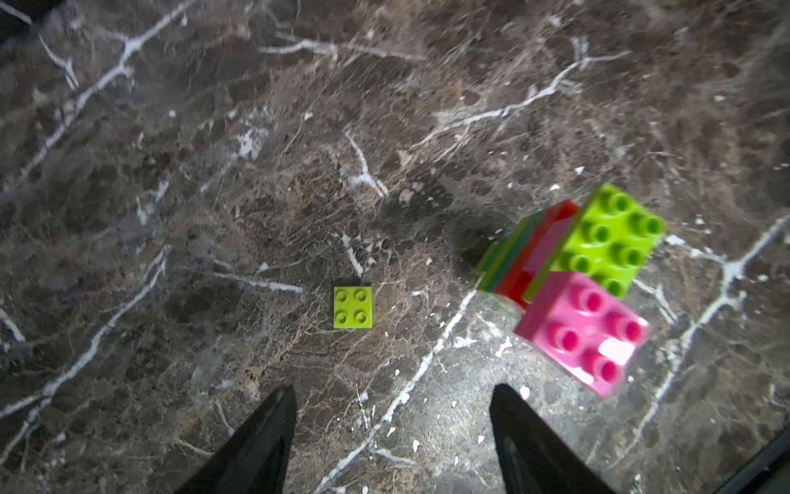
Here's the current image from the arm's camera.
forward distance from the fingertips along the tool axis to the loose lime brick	11.8 centimetres
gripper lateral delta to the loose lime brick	left: 2.9 centimetres
